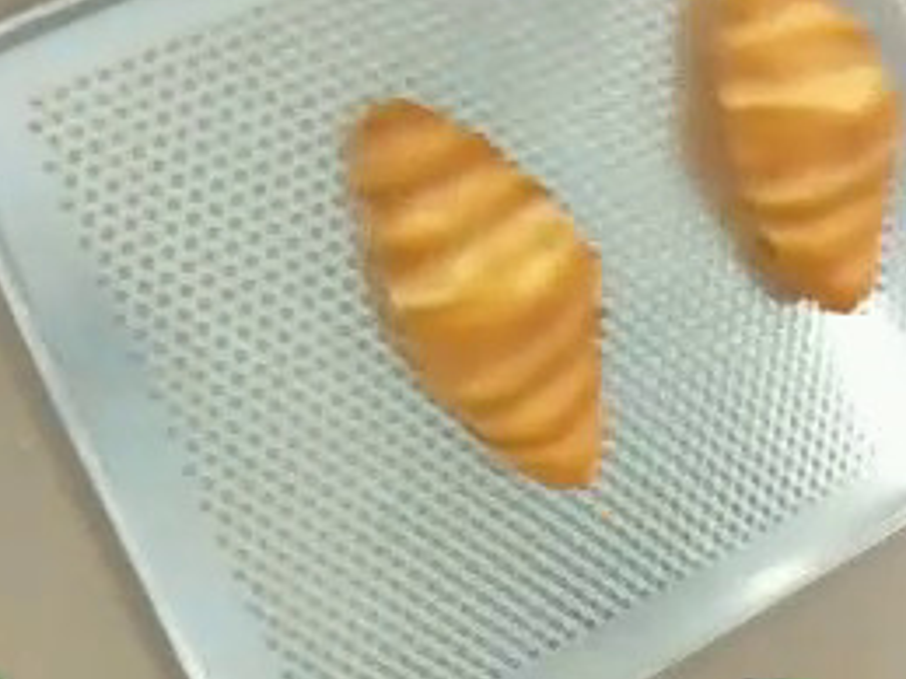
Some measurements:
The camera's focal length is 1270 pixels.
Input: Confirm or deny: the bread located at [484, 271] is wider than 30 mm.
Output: Yes.
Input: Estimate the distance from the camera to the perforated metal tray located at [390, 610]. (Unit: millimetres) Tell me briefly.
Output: 448 mm, roughly.
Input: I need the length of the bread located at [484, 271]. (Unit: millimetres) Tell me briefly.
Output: Probably 146 mm.
